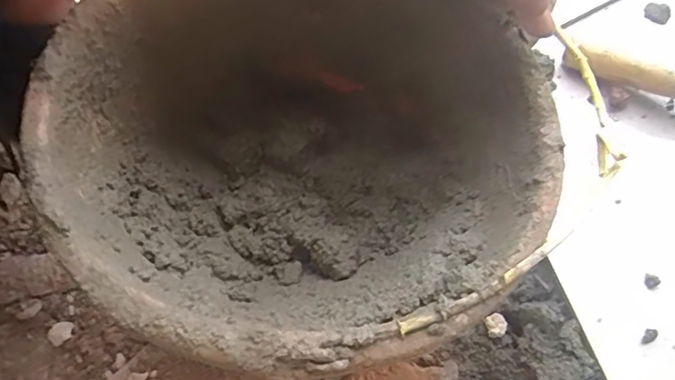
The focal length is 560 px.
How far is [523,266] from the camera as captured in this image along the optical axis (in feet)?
0.972

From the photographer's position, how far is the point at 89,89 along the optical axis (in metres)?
0.345

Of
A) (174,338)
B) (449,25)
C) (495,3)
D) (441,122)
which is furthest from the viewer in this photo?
(441,122)

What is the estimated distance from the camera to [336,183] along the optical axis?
1.469 ft

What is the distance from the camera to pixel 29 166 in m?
0.306

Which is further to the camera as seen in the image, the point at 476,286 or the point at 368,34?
the point at 368,34

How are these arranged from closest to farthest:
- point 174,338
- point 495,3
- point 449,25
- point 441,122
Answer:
point 174,338
point 495,3
point 449,25
point 441,122

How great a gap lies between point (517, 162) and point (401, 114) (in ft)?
0.421

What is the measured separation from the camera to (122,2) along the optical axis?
335 mm

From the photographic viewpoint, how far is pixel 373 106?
0.462 m

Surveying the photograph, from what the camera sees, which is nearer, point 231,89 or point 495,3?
point 495,3

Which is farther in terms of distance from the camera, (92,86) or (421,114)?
(421,114)

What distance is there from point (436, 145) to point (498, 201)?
0.283ft

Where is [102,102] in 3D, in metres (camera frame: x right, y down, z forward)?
(-0.137, -0.051, 0.357)

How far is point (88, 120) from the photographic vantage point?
350mm

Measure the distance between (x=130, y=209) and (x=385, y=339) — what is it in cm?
18.5

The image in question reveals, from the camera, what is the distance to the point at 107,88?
0.357 m

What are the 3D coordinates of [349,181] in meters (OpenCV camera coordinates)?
(0.011, -0.007, 0.449)

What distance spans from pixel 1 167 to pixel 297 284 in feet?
0.966

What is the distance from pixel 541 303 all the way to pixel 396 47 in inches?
9.16

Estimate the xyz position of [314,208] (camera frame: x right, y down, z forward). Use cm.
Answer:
(-1.6, 1.5, 42.7)

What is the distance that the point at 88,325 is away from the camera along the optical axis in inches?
18.77

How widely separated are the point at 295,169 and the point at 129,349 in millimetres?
193
